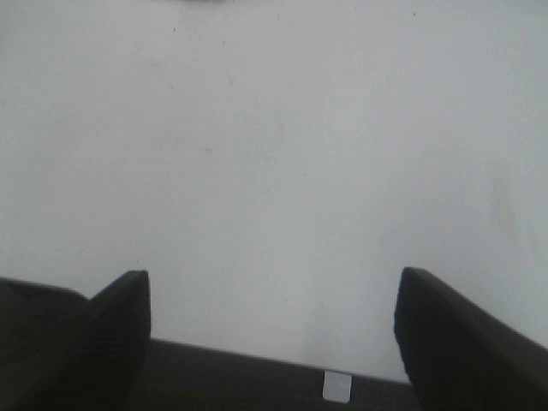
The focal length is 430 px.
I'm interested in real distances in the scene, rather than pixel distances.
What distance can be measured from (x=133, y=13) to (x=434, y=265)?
39.1cm

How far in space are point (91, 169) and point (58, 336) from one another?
321 millimetres

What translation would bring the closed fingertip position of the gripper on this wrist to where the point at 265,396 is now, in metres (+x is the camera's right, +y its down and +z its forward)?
(-0.007, 0.116, 0.187)

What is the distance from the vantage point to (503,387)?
0.236 ft

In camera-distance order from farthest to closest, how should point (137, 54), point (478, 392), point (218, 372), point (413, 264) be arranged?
point (137, 54), point (413, 264), point (218, 372), point (478, 392)

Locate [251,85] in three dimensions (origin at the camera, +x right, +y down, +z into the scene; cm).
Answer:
(-2.3, -10.3, 42.5)

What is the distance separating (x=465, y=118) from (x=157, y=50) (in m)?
0.313

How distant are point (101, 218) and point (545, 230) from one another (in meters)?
0.374

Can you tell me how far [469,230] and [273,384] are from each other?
0.204 meters

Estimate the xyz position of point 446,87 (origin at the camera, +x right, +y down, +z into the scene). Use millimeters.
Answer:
(173, -101, 433)

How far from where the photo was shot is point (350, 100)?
42.1cm

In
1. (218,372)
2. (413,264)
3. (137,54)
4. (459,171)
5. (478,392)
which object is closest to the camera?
(478,392)

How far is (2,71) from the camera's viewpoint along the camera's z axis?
1.381 ft

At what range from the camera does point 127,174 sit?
377 mm

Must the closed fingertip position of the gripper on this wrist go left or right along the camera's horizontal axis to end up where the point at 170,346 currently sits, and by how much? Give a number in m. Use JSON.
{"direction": "left", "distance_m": 0.077}

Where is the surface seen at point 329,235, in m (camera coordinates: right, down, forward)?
(0.046, 0.039, 0.357)

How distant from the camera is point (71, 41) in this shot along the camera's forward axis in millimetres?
439

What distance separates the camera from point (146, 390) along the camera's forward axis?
0.307 m

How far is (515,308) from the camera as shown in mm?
337

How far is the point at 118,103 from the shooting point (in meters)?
0.408

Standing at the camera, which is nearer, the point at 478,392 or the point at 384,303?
the point at 478,392

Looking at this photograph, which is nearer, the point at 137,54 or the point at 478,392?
the point at 478,392

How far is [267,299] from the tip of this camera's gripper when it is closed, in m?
0.218

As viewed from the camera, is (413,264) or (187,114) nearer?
(413,264)

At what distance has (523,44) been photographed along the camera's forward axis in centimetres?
46.5

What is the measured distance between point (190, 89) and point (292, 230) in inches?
6.90

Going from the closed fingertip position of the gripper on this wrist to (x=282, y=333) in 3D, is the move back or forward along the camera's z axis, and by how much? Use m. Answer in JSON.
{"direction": "forward", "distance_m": 0.202}
